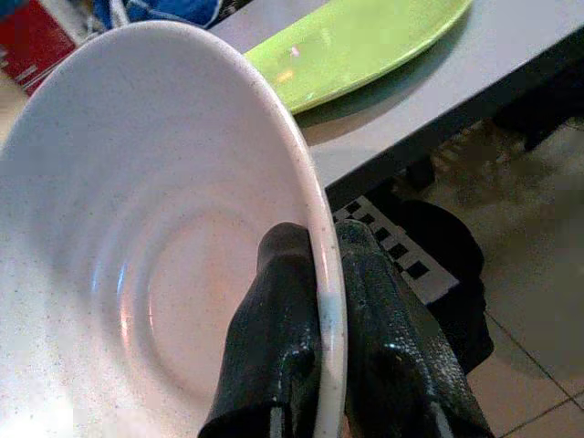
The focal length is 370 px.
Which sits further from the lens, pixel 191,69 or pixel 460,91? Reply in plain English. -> Checking pixel 460,91 against pixel 191,69, the farther from the camera turns out to be pixel 460,91.
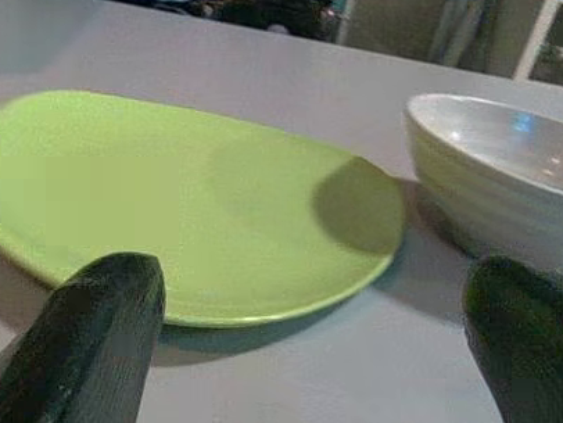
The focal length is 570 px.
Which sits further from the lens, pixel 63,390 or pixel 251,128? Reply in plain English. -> Checking pixel 251,128 against pixel 63,390, the farther from the camera turns out to be pixel 251,128.
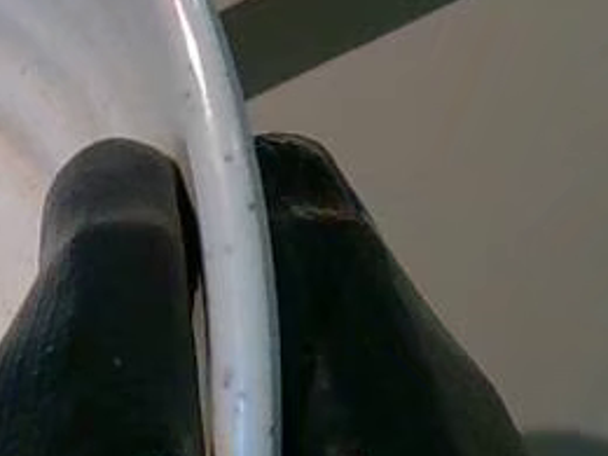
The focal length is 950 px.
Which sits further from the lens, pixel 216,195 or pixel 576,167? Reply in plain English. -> Checking pixel 576,167 against pixel 216,195, the farther from the camera turns out to be pixel 576,167.
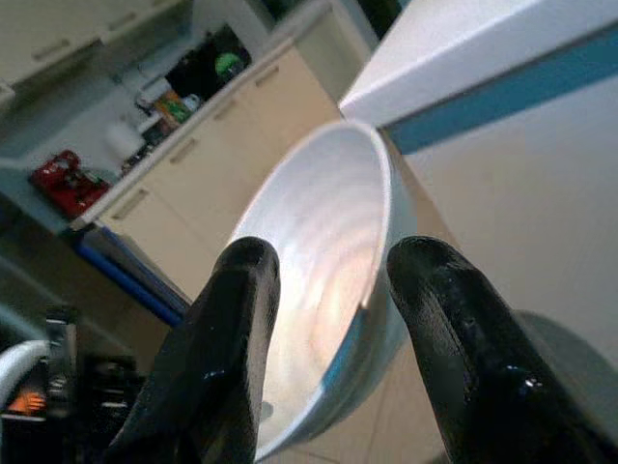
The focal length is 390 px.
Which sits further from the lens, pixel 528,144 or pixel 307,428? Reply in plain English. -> Checking pixel 307,428 against pixel 528,144, the farther from the camera turns out to be pixel 528,144.
